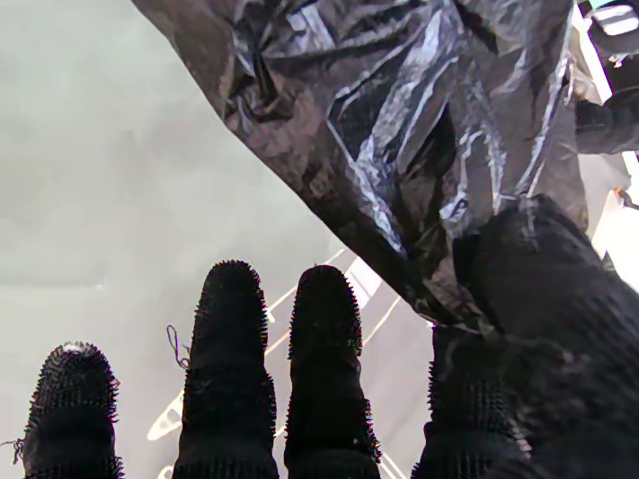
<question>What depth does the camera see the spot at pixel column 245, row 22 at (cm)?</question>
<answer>about 7.4 cm</answer>
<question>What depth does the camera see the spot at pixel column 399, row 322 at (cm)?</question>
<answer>about 68.9 cm</answer>
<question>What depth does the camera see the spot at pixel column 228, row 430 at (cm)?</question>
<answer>about 9.5 cm</answer>
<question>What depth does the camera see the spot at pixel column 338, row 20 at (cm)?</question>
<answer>about 7.4 cm</answer>
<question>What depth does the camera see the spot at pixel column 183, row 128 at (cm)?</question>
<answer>about 59.3 cm</answer>
